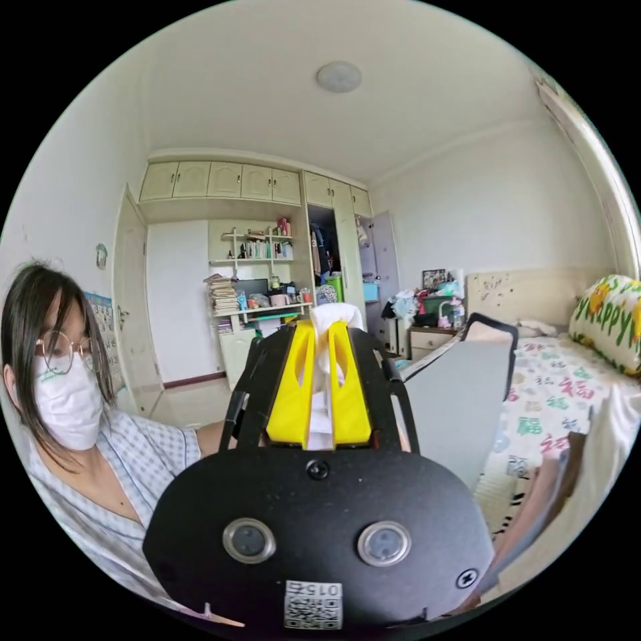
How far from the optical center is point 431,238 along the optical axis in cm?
230.4

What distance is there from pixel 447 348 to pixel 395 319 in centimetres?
122.2

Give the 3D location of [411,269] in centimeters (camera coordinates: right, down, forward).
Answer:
(141.1, -88.8, 268.9)

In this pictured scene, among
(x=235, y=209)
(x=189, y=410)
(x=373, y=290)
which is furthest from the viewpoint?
(x=373, y=290)

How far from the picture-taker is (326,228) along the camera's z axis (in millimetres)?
2860

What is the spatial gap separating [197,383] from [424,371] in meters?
2.89

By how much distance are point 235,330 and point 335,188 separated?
2717 mm

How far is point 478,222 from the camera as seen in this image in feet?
5.51

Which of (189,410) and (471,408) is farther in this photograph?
(189,410)

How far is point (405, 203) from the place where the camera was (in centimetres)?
249.4

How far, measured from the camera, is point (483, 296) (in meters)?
1.79

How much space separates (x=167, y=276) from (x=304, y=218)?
2.19 metres

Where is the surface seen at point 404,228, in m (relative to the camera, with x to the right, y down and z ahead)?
(1.333, -1.568, 2.643)

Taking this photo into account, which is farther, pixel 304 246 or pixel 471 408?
pixel 304 246

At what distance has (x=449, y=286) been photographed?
1.96 metres

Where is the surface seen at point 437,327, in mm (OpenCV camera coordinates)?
(1395, 15, 2022)

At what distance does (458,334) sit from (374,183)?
3.06m

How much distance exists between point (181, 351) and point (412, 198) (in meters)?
4.18

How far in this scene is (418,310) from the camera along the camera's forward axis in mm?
2308

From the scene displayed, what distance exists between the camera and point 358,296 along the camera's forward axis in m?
2.97

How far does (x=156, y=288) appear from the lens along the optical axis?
2073 mm

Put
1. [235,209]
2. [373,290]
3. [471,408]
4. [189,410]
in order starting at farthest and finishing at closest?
[373,290] → [235,209] → [189,410] → [471,408]

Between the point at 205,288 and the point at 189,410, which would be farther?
the point at 205,288
